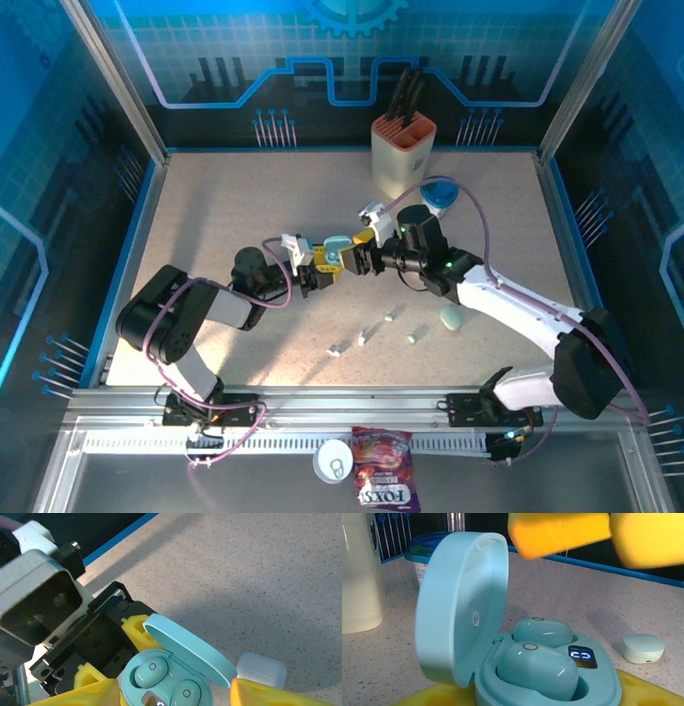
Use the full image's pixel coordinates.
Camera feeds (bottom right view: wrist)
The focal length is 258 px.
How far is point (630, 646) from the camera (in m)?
0.344
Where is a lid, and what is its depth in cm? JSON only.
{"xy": [462, 604], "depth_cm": 6.5}
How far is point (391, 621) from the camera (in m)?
0.380
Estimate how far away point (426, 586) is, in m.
0.050
